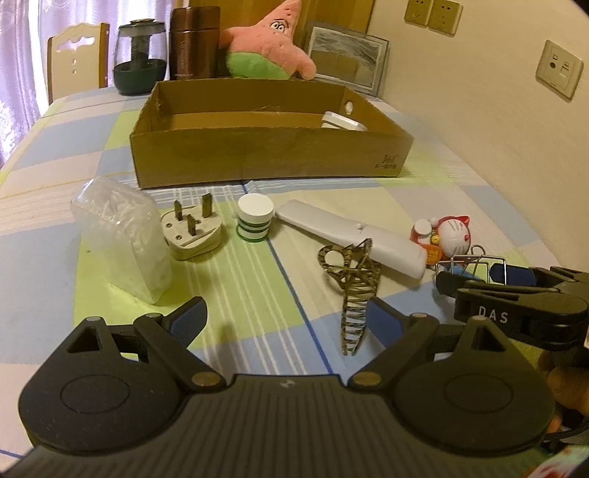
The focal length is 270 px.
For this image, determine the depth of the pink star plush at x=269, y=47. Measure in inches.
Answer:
18.6 in.
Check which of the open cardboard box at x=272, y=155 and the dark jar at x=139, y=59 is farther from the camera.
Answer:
I think the dark jar.
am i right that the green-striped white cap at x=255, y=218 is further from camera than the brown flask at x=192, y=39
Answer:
No.
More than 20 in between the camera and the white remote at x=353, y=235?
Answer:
No.
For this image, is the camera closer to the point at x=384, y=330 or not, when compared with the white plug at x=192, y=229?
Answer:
Yes.
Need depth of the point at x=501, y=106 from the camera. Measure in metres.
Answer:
About 0.356 m from the camera.
